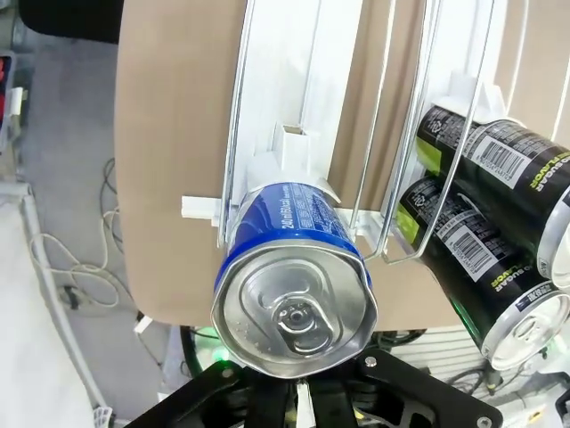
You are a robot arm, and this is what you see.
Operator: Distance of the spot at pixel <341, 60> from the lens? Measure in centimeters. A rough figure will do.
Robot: 18 cm
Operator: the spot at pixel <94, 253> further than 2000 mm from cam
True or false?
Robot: False
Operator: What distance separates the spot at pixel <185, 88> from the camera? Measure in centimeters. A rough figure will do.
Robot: 19 cm
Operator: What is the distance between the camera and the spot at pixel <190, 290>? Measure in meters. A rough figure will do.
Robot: 0.27 m
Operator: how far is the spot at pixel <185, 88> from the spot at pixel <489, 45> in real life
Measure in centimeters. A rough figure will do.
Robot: 22 cm
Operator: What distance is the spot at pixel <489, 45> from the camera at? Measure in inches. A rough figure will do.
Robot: 7 in
